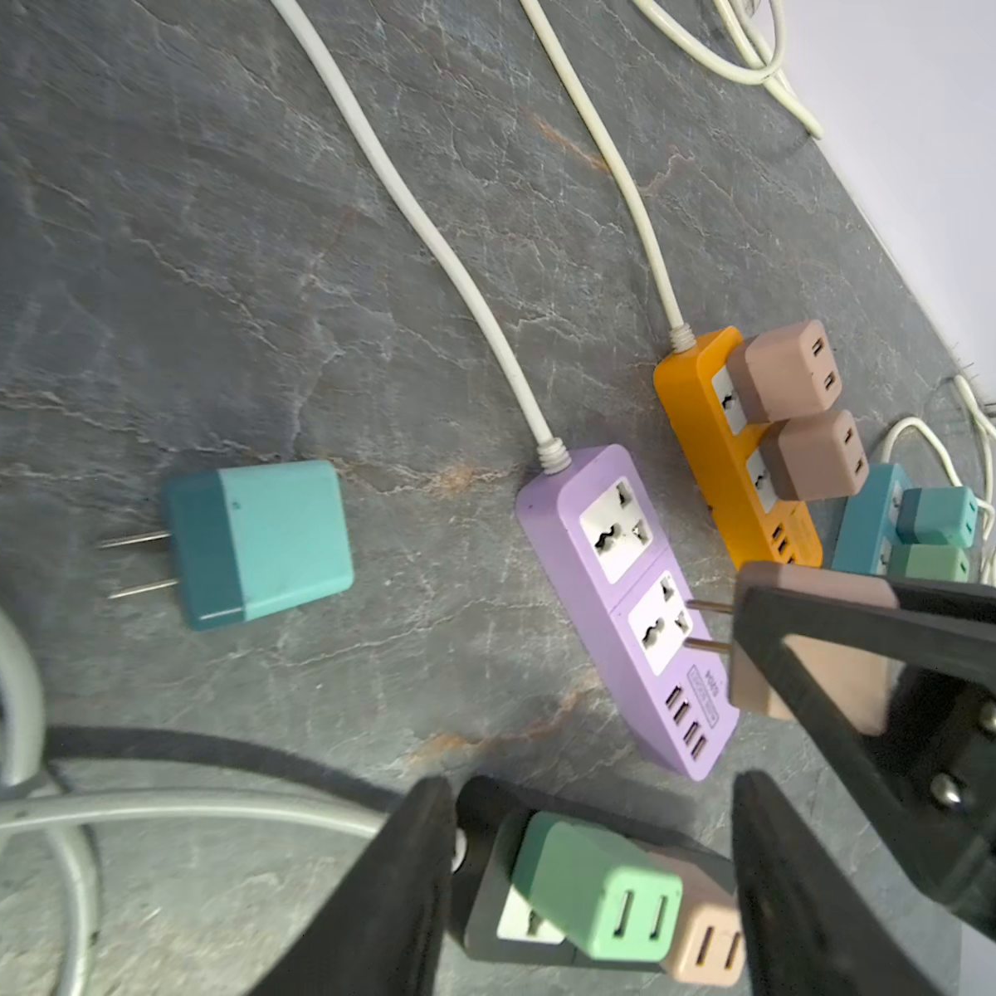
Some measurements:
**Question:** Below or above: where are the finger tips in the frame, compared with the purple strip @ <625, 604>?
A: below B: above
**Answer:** A

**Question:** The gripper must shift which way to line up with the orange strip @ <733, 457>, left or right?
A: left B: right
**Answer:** B

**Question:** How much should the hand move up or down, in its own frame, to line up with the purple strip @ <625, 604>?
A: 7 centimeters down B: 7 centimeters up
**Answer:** A

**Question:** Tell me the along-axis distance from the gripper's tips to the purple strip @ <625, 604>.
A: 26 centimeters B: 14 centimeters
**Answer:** B

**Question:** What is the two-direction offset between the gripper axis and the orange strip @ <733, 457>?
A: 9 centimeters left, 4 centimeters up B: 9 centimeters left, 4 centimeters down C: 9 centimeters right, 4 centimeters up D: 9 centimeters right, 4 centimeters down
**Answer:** D

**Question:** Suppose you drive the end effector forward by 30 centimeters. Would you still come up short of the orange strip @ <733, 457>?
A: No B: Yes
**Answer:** A

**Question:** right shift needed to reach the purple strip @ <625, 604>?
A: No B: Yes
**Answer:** B

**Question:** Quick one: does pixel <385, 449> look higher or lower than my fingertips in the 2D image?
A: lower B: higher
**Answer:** B

